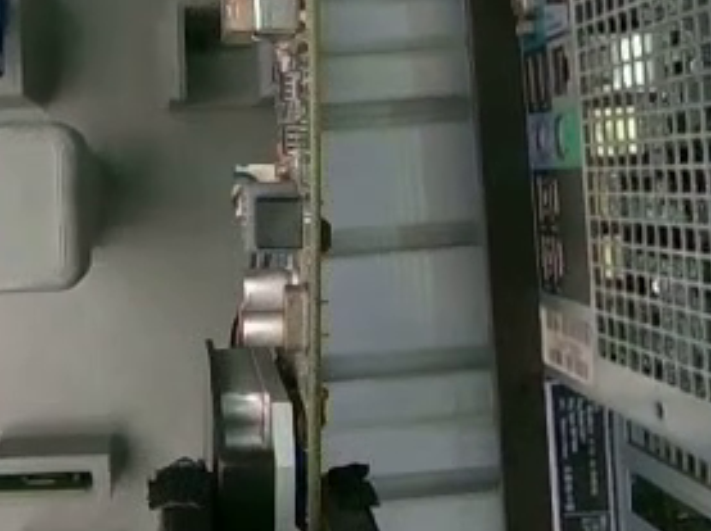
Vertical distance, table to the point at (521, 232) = 0.016 m
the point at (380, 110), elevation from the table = 0.000 m
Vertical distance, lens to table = 0.319 m
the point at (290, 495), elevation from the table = 0.180 m
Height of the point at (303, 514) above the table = 0.177 m
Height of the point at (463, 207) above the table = 0.000 m
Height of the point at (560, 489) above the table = 0.016 m
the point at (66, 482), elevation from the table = 0.027 m
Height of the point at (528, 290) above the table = 0.016 m
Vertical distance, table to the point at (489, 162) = 0.016 m
